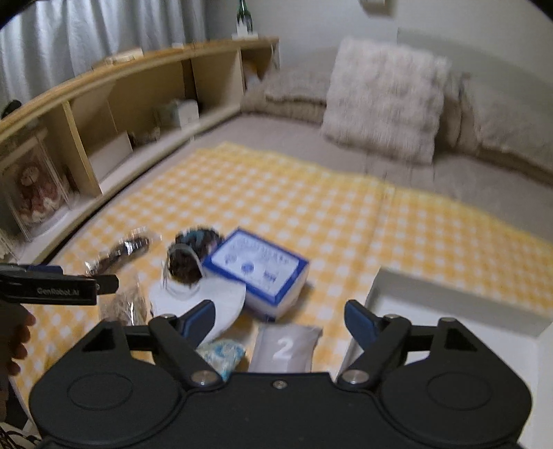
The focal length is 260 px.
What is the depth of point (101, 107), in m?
0.535
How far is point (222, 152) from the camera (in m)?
0.658
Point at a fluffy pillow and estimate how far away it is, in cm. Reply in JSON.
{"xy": [384, 100], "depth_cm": 58.8}
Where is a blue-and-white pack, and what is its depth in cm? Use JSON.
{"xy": [258, 271], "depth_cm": 31.3}
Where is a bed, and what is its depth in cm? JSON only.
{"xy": [277, 135], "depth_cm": 76.6}
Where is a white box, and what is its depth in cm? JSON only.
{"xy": [460, 311], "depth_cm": 28.4}
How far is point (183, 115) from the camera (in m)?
0.751
